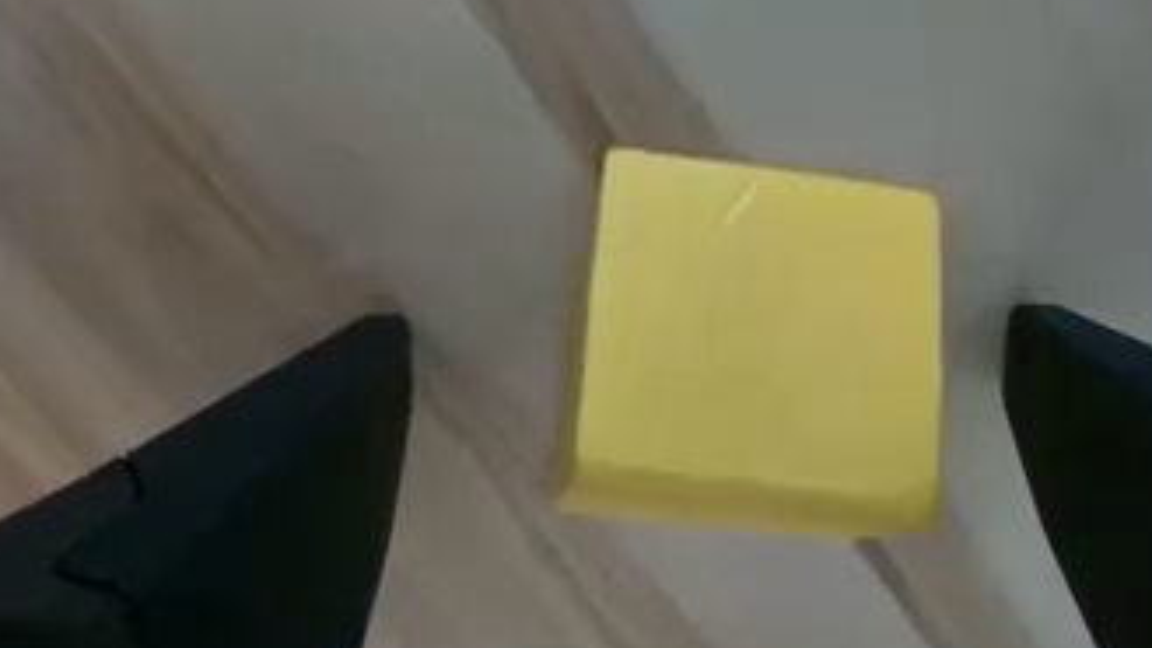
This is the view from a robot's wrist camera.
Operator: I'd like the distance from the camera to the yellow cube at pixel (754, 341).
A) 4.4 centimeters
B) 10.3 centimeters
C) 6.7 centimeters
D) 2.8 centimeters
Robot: B)
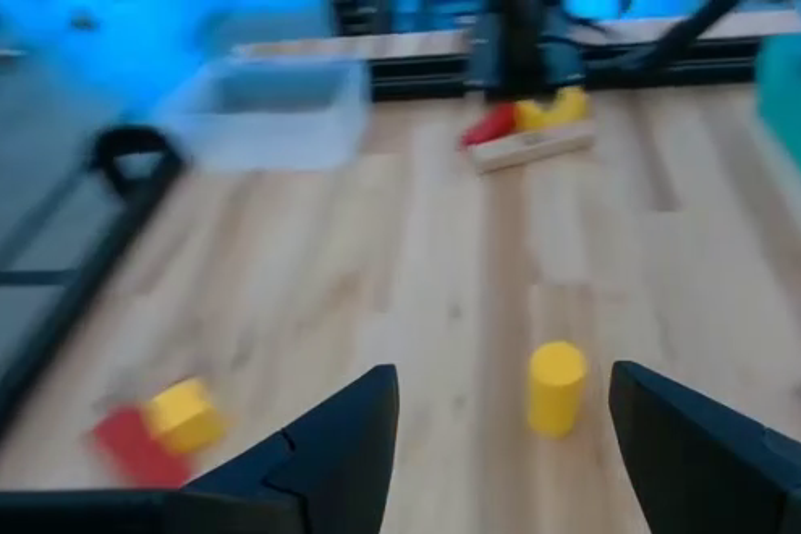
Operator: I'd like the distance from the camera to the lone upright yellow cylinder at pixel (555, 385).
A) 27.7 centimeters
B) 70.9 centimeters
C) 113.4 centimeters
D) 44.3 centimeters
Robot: A)
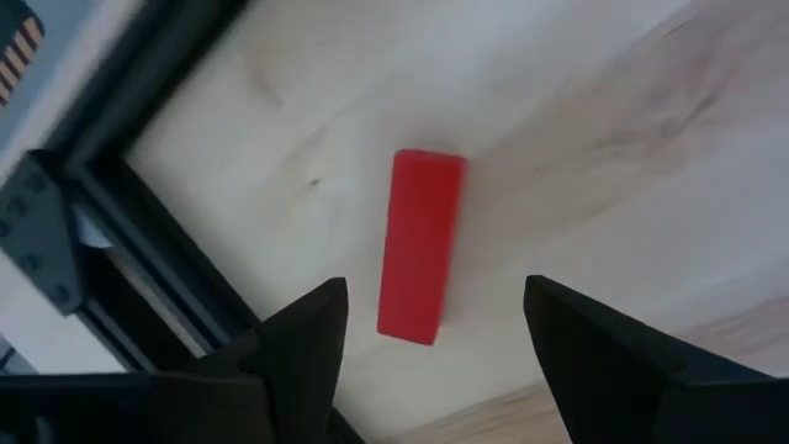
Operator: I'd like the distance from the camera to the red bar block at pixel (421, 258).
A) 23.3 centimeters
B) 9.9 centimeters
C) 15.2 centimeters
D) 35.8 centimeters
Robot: C)
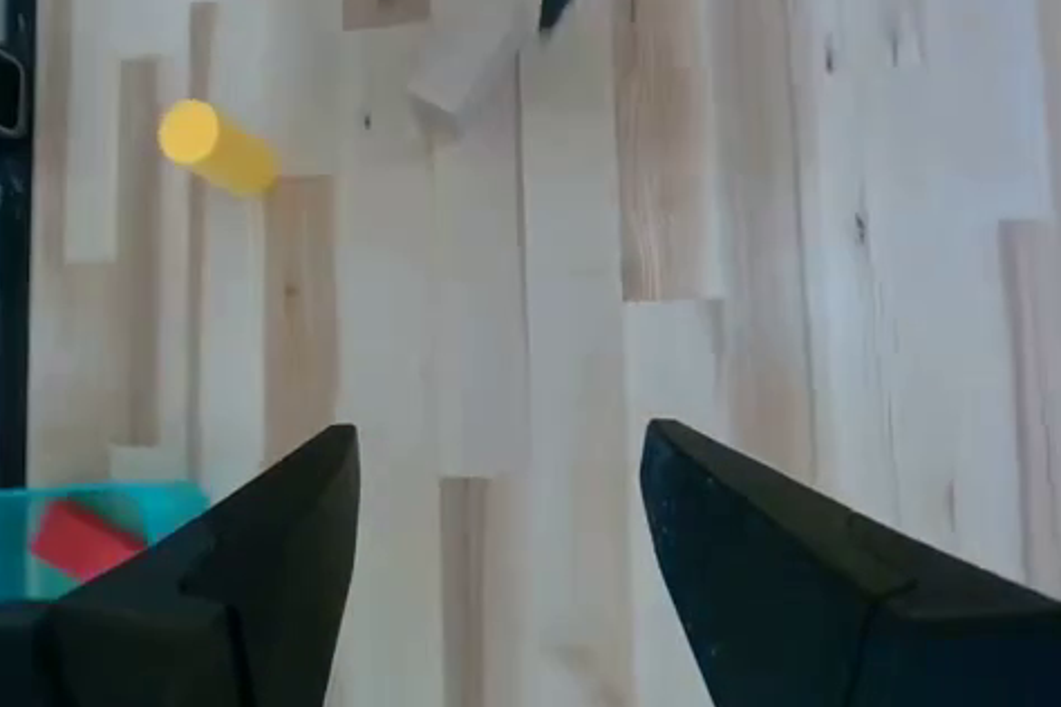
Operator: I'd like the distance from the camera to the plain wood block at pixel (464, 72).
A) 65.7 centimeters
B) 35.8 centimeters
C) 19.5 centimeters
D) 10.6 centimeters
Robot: B)
